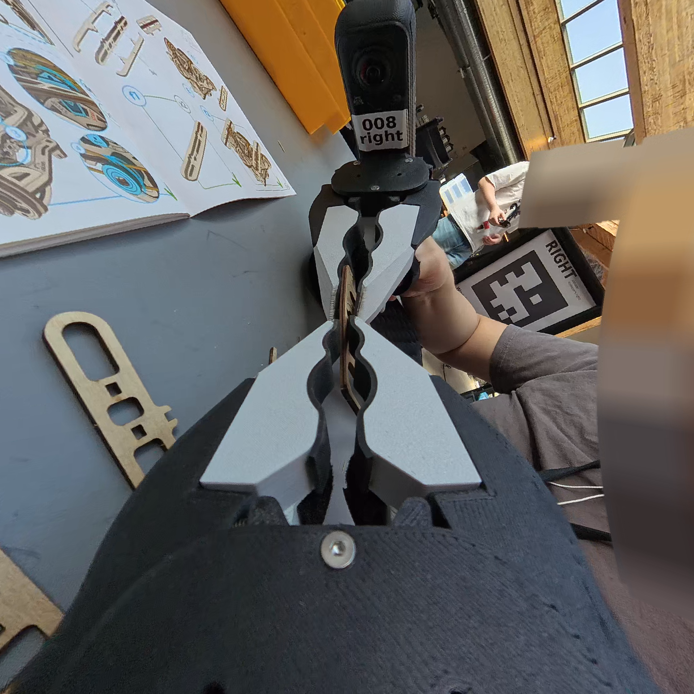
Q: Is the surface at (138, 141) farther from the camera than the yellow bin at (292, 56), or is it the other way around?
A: the yellow bin at (292, 56)
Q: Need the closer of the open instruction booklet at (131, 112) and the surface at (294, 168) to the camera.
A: the open instruction booklet at (131, 112)
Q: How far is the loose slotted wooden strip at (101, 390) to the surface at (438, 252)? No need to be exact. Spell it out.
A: ten inches
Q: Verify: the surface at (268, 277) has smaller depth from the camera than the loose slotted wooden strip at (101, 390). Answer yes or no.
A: no
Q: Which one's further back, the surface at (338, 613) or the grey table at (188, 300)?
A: the grey table at (188, 300)
